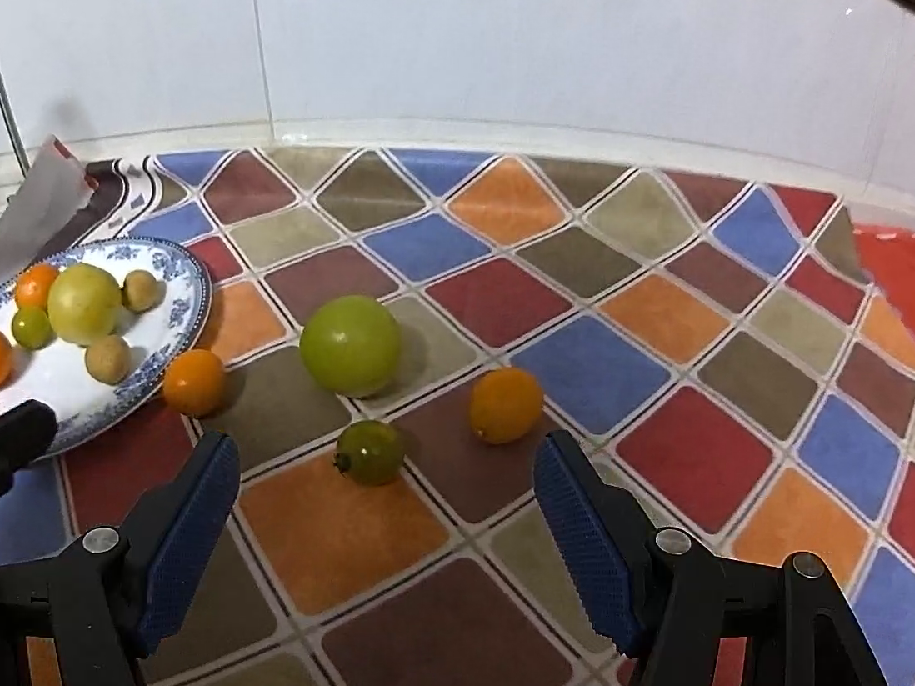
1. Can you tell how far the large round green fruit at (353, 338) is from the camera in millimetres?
Roughly 233mm
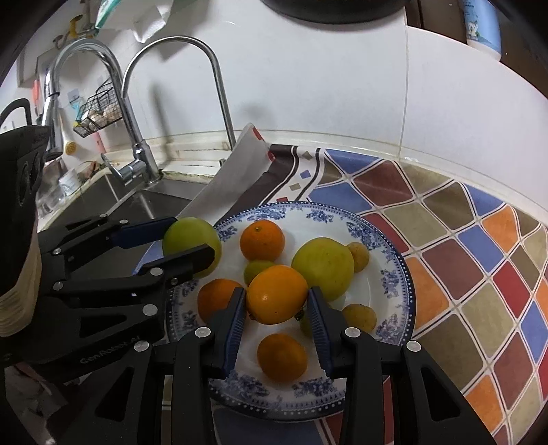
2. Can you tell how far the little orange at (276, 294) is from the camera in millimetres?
Roughly 106mm
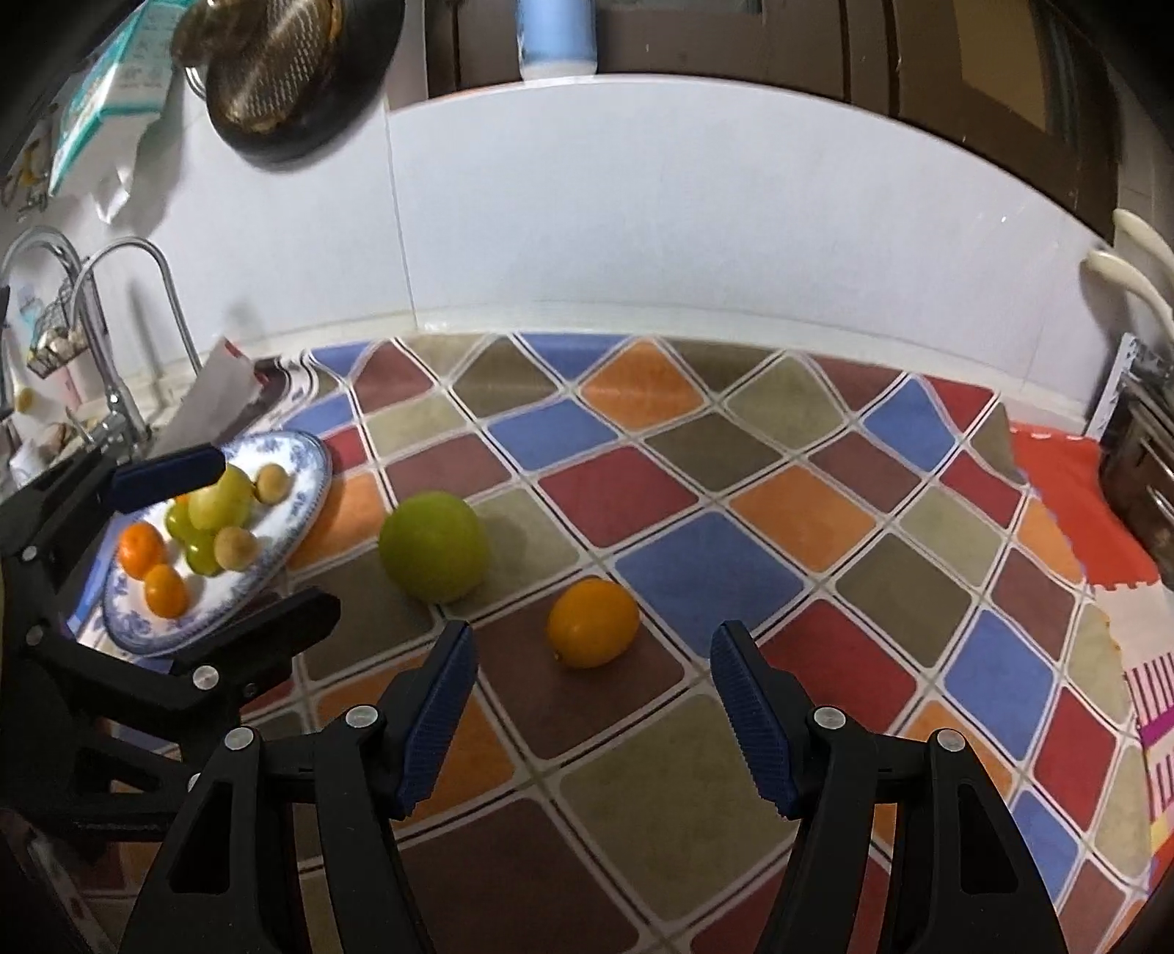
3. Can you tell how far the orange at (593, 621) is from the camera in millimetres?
Roughly 163mm
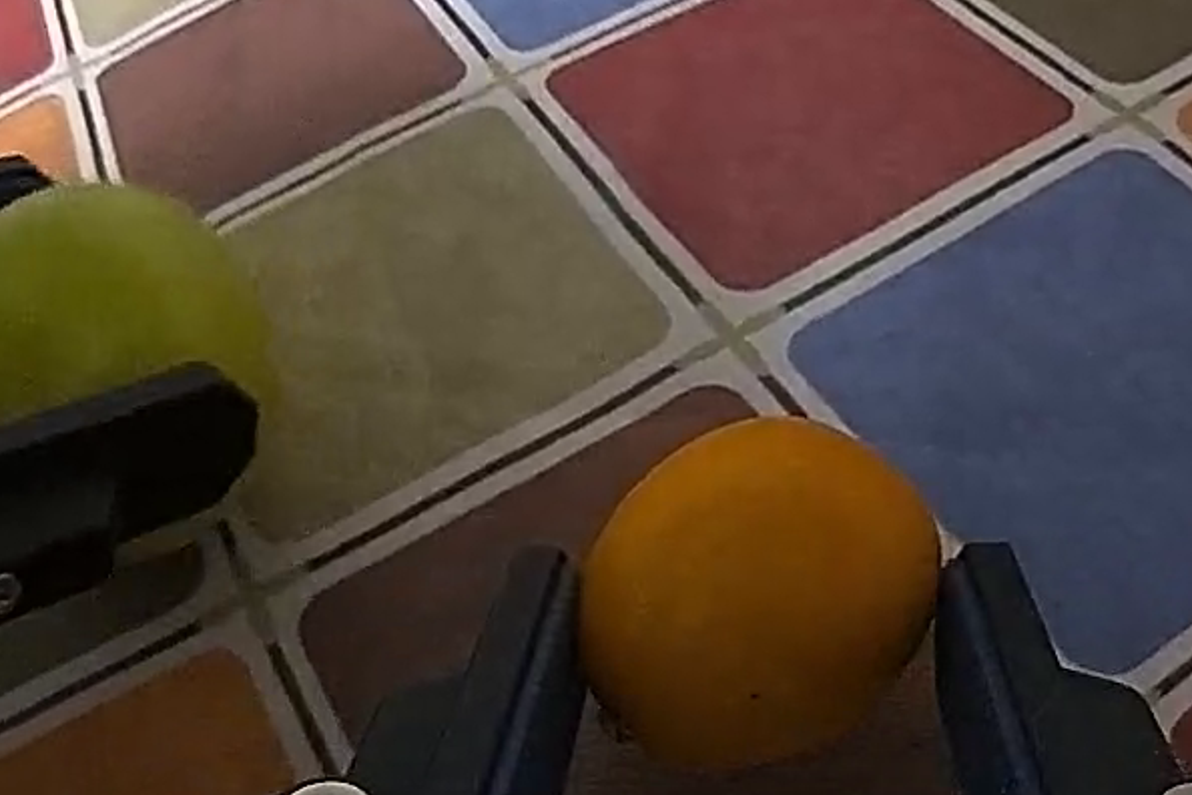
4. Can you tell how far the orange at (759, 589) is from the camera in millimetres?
Roughly 104mm
